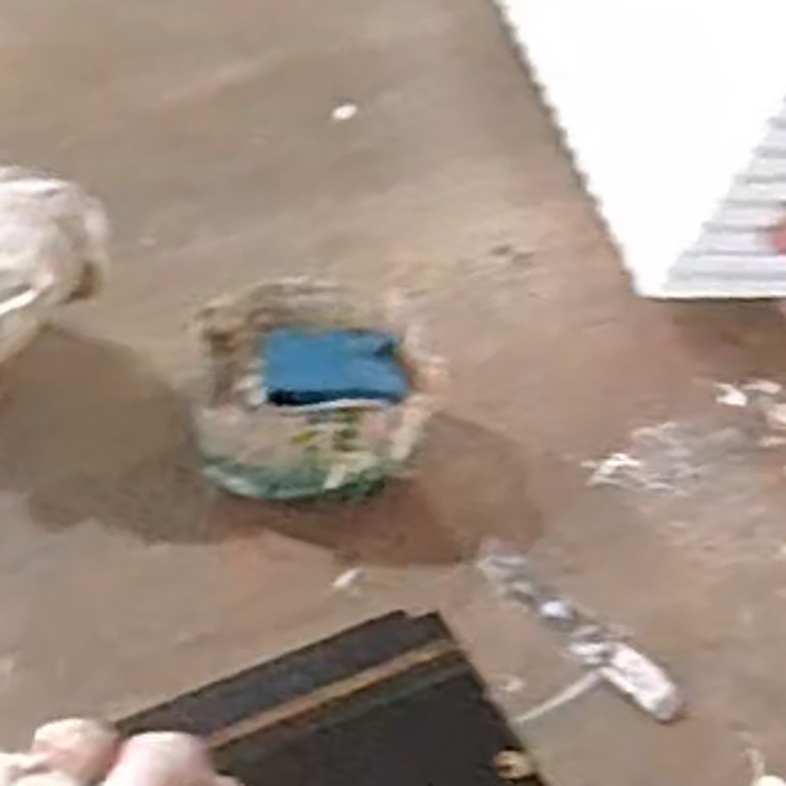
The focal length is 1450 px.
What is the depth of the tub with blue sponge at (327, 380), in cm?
64.0
